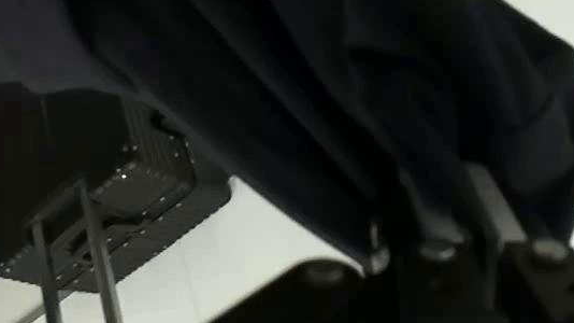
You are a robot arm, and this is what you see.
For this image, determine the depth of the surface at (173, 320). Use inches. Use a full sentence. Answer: In camera coordinates, the surface at (173, 320) has a depth of 65.2 in.
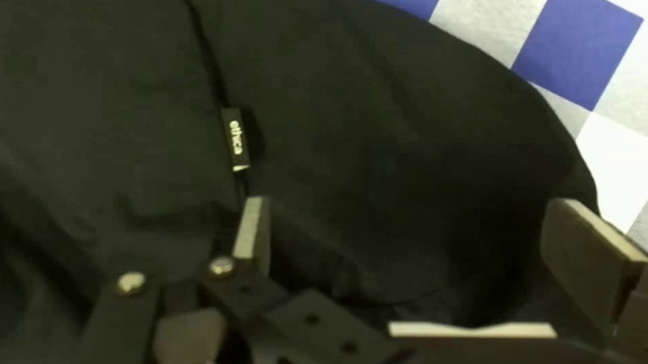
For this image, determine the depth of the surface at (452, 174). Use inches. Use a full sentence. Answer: In camera coordinates, the surface at (452, 174) has a depth of 8.4 in.
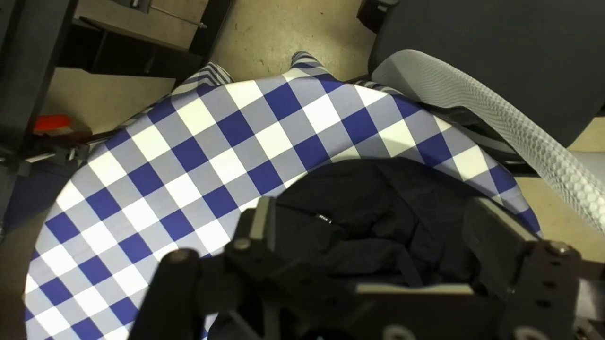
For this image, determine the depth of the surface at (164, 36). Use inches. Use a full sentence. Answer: In camera coordinates, the surface at (164, 36) has a depth of 47.2 in.
